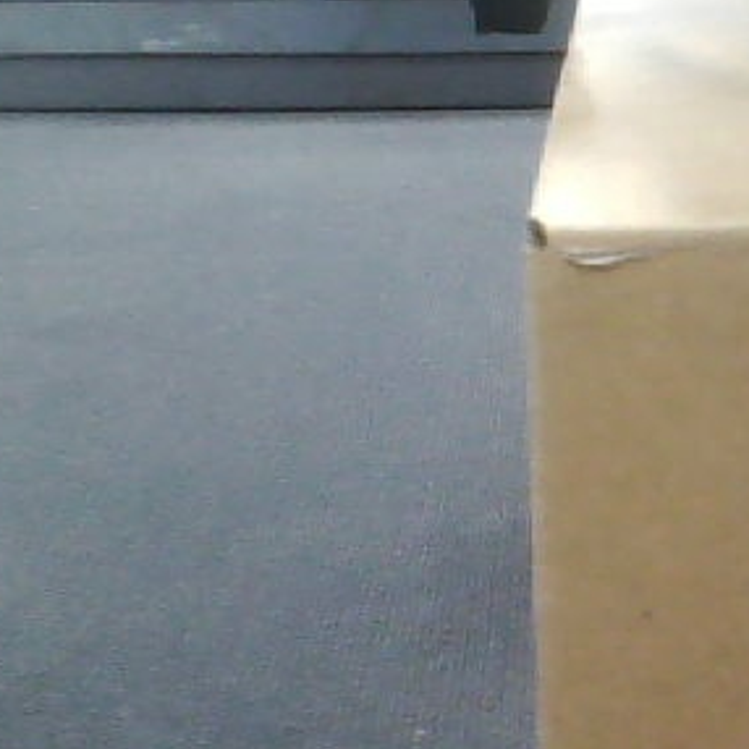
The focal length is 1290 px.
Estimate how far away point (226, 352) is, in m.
0.542
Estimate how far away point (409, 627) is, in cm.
34.4
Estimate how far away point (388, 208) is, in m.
0.740
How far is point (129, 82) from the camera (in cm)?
96.9
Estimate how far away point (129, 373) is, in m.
0.520
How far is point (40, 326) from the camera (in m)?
0.578
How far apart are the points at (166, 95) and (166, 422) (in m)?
0.577
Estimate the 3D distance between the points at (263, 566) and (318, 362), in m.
0.175
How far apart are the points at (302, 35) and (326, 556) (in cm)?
66.8
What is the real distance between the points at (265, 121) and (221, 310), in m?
0.429
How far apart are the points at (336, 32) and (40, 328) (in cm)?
45.1
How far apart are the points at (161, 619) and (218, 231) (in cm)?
39.9
